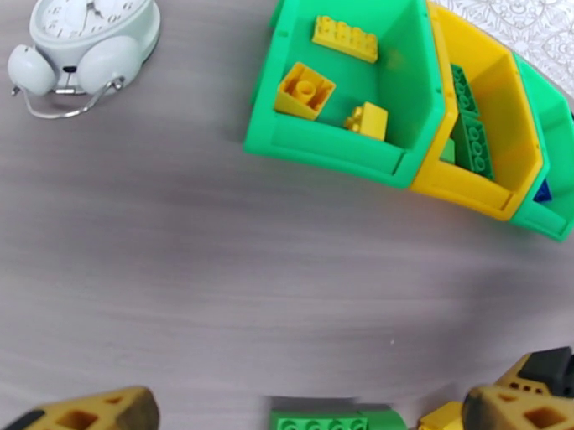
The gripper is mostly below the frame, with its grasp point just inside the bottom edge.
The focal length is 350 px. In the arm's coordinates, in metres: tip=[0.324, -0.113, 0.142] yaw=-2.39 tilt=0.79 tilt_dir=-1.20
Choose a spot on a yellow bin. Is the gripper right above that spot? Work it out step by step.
Yellow bin: at (504, 150)
Where the gripper would land: (232, 365)
Gap right in the image ≈ 0.234 m
Gap up in the image ≈ 0.180 m
Image right, in the arm's axes = (cos(yaw), sin(yaw)) = (cos(-2.39), sin(-2.39)) = (-0.731, -0.683)
Image up, in the arm's axes = (-sin(yaw), cos(yaw)) = (0.683, -0.731)
Move = gap right × image right + gap up × image up = 0.234 × (-0.731, -0.683) + 0.180 × (0.683, -0.731) = (-0.048, -0.291) m
New position = tip + move = (0.324, -0.113) + (-0.048, -0.291) = (0.276, -0.404) m
Length of the move = √((-0.048)² + (-0.291)²) = 0.295 m
Lined up (within 0.02 m)? 0.295 ≥ 0.02, so no
